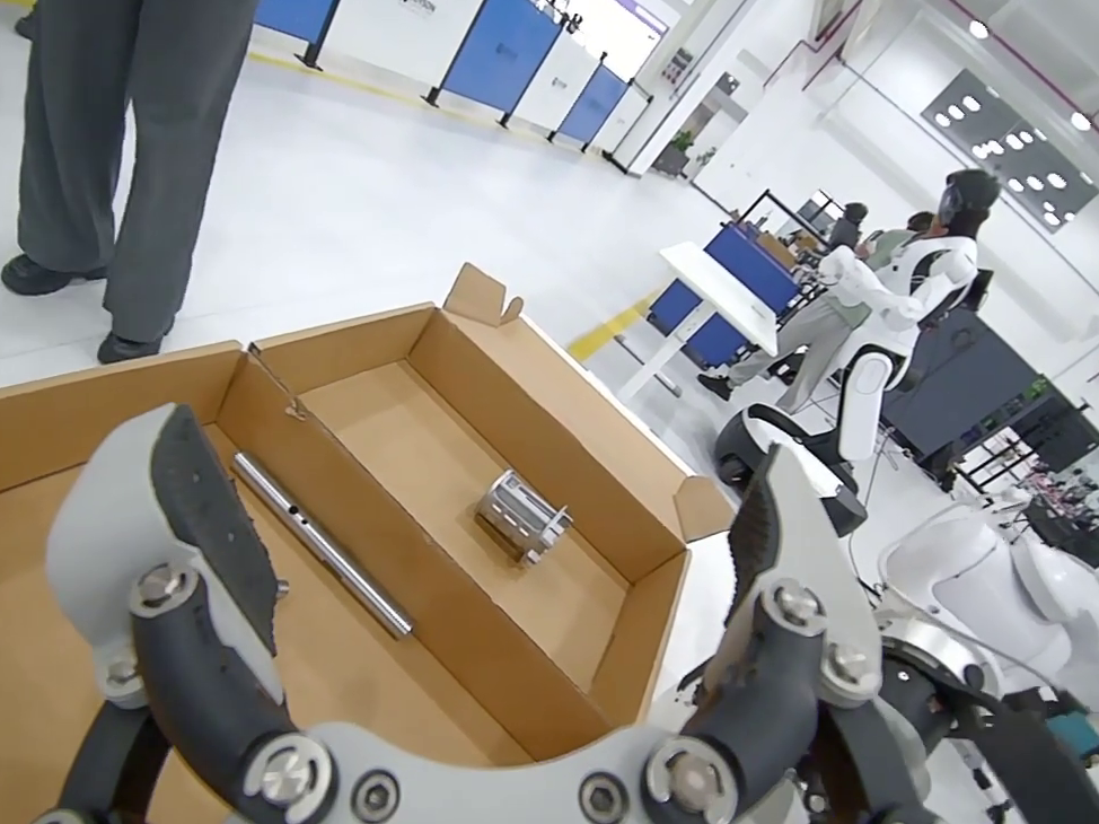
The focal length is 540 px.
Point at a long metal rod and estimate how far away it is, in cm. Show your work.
Position in the image: (249, 471)
Endpoints: (234, 456), (407, 634)
Size in pixels = sqrt((407 - 234)^2 + (634 - 456)^2) = 248 px
Real size: about 15.1 cm
Depth = focal length * real size / size in pixels = 540 * 15.1 / 248 = 32.9 cm
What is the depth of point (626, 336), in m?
3.095
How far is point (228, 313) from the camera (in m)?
1.411
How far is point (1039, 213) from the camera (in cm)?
500.6
